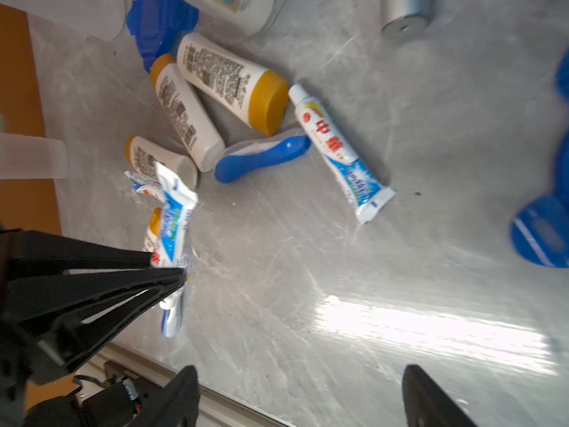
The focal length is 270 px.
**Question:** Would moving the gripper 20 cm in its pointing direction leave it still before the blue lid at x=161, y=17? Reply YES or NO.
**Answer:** YES

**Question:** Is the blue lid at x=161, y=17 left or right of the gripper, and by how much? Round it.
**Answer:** Roughly 14 cm left.

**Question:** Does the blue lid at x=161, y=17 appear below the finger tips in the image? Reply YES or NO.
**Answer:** NO.

